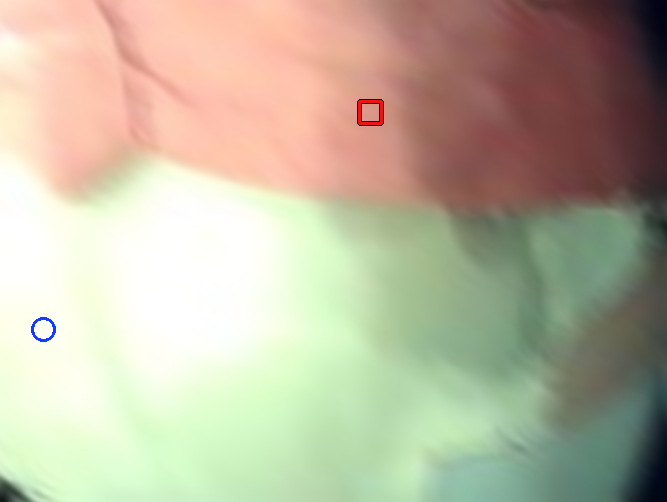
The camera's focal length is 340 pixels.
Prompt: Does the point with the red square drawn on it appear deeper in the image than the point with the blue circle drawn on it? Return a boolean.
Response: False

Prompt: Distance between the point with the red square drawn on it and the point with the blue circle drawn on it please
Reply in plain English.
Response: The point with the red square drawn on it and the point with the blue circle drawn on it are 196 mm apart.

